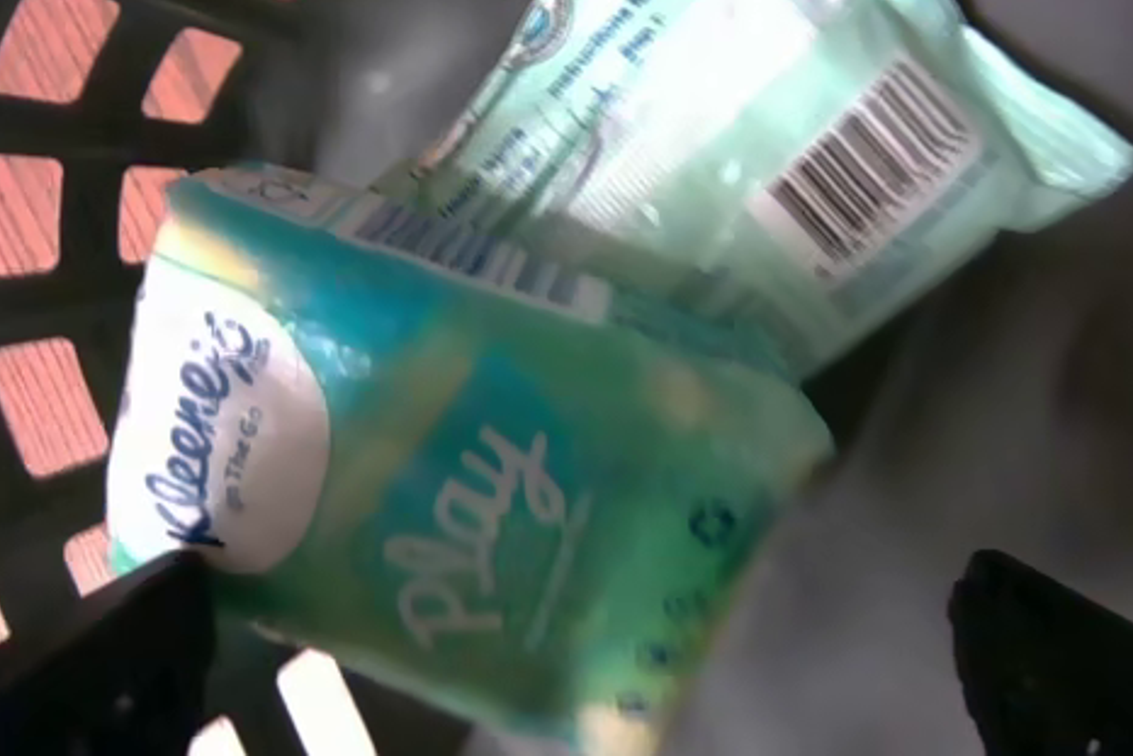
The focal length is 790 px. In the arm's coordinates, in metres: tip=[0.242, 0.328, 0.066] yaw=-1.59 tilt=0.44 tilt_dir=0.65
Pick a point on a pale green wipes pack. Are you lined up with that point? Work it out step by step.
Pale green wipes pack: pixel (764, 76)
Where the gripper would land: (567, 598)
Offset right in the picture ~ 0.021 m
Offset up in the picture ~ 0.063 m
Picture right, in the arm's axes = (cos(yaw), sin(yaw)) = (cos(-1.59), sin(-1.59)) = (-0.019, -1.000)
Picture up, in the arm's axes = (-sin(yaw), cos(yaw)) = (1.000, -0.019)
Move = offset right * picture right + offset up * picture up = 0.021 * (-0.019, -1.000) + 0.063 * (1.000, -0.019) = (0.063, -0.022) m
New position = tip + move = (0.242, 0.328) + (0.063, -0.022) = (0.305, 0.306) m
Distance to move = sqrt(0.063**2 + (-0.022)**2) = 0.067 m
Lined up (within 0.02 m)? 0.067 >= 0.02, so no
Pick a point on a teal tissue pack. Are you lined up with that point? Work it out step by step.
Teal tissue pack: pixel (448, 489)
Where the gripper would land: (567, 598)
Offset right in the picture ~ -0.009 m
Offset up in the picture ~ 0.017 m
Picture right, in the arm's axes = (cos(yaw), sin(yaw)) = (cos(-1.59), sin(-1.59)) = (-0.019, -1.000)
Picture up, in the arm's axes = (-sin(yaw), cos(yaw)) = (1.000, -0.019)
Move = offset right * picture right + offset up * picture up = -0.009 * (-0.019, -1.000) + 0.017 * (1.000, -0.019) = (0.017, 0.009) m
New position = tip + move = (0.242, 0.328) + (0.017, 0.009) = (0.259, 0.337) m
Distance to move = sqrt(0.017**2 + 0.009**2) = 0.019 m
Lined up (within 0.02 m)? 0.019 < 0.02, so yes
